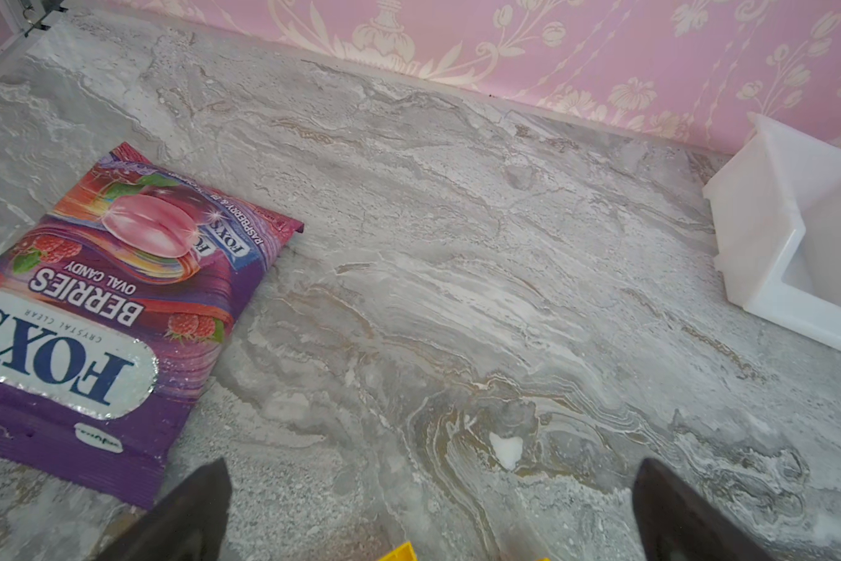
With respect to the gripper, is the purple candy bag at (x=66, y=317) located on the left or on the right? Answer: left
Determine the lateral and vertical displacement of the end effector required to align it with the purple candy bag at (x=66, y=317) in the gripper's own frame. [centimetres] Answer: left 17.5 cm / down 3.2 cm
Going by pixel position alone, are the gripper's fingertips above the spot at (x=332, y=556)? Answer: yes
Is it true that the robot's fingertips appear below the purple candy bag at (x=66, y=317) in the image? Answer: yes
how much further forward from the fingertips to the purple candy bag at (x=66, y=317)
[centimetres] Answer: 10.6 cm
